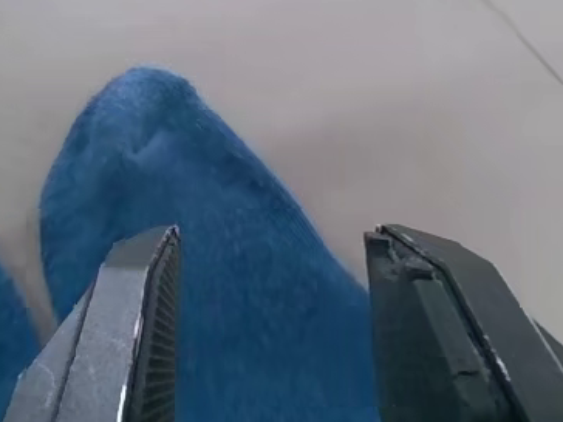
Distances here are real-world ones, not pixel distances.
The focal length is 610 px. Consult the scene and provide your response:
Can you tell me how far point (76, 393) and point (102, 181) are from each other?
0.391 ft

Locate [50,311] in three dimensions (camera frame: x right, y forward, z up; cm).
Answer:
(-6.4, 16.4, -2.8)

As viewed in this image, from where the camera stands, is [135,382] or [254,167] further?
[254,167]

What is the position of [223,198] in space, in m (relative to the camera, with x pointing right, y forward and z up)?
(-0.017, 0.173, 0.004)

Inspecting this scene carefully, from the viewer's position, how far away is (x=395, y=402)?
84 millimetres

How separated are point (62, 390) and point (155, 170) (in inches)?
4.51

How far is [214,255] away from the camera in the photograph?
0.164m

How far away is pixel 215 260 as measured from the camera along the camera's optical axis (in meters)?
0.164

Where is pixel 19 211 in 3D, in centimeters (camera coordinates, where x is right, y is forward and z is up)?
(-8.1, 18.2, 0.0)

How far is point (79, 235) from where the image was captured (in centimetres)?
16.5

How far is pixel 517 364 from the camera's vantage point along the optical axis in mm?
66

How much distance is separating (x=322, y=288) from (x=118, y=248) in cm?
9.1

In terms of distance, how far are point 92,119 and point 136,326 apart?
13.4cm

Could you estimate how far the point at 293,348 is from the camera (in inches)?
6.17

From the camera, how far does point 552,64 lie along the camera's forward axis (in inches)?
9.86

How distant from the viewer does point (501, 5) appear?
0.262 metres

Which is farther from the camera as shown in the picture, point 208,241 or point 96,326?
point 208,241

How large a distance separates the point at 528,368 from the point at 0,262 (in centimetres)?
15.1

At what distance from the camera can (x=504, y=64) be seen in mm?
246

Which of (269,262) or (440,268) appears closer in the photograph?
(440,268)
